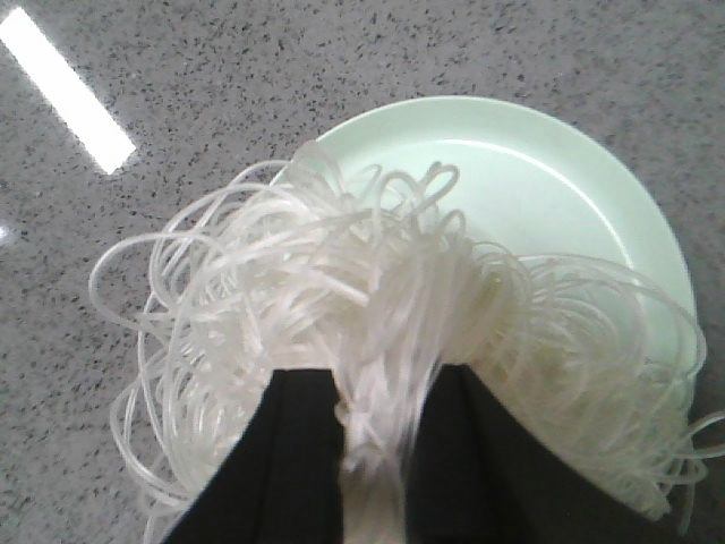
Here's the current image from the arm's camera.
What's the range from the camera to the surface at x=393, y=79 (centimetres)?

26.5 cm

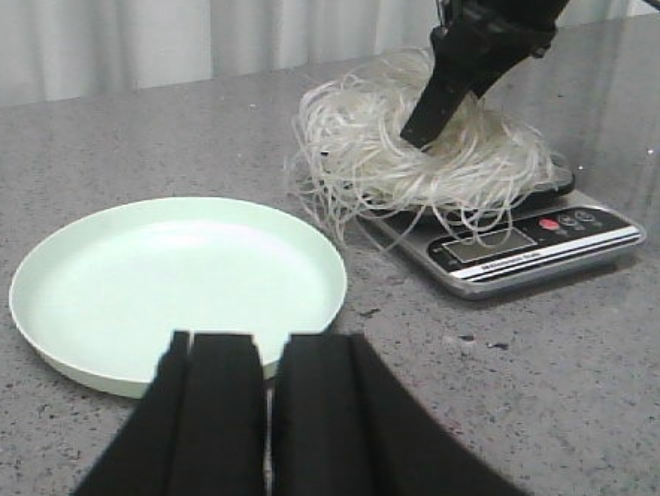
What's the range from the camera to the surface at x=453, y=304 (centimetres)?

42.5 cm

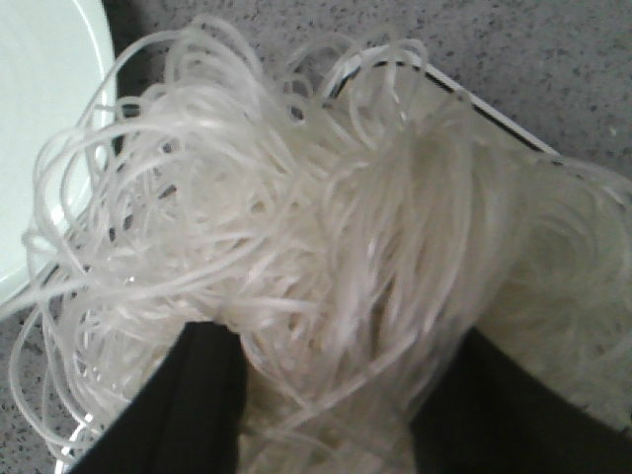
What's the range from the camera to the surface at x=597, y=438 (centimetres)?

6.7 cm

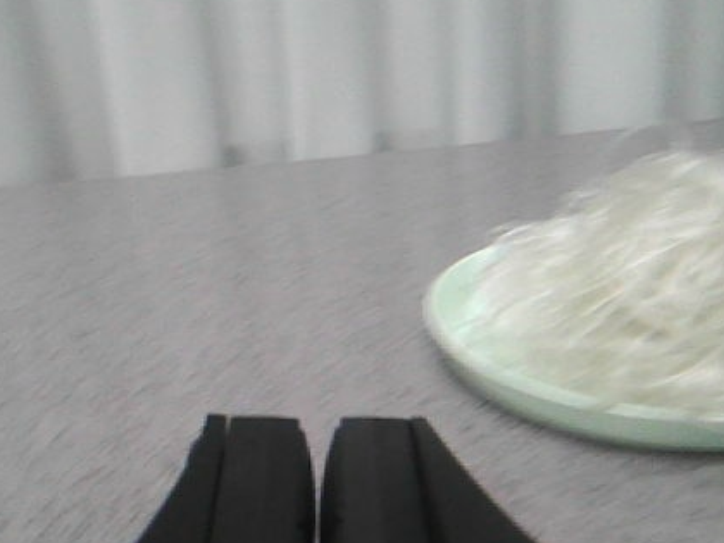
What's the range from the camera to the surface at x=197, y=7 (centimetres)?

69.2 cm

